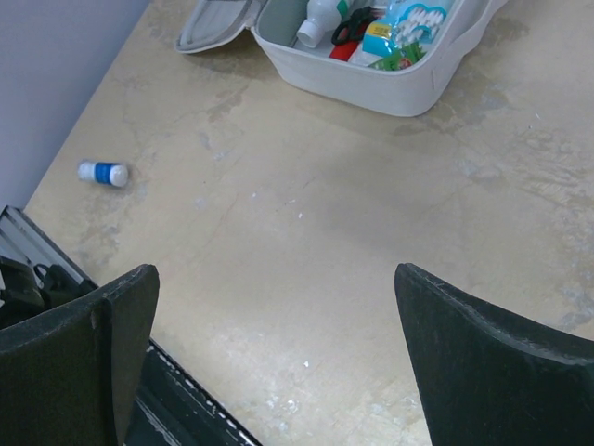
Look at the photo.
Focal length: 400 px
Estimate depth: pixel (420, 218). Approximately 42.2 centimeters
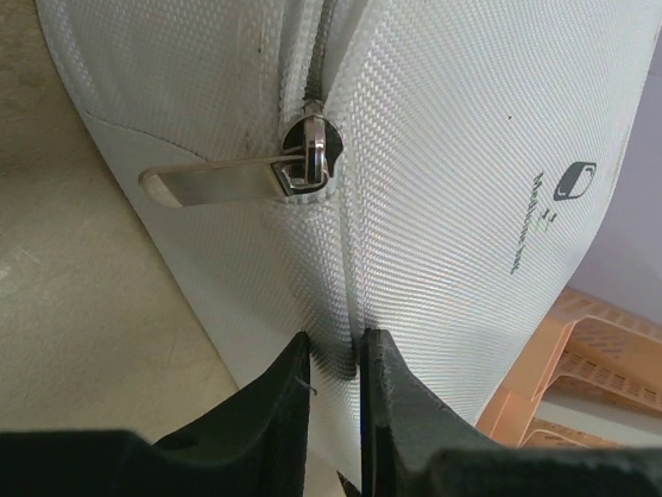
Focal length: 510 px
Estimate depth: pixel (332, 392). Approximately 14.9 centimeters
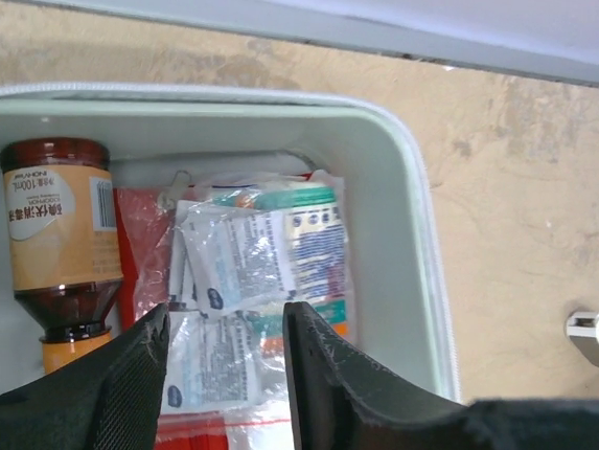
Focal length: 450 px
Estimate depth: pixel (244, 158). Approximately 25.9 centimeters
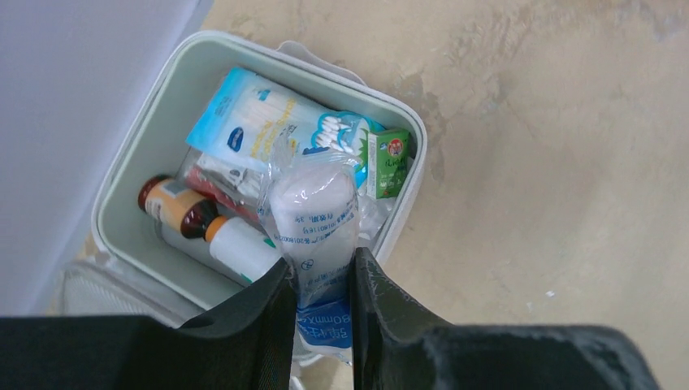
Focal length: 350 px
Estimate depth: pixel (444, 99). Approximately 35.2 centimeters
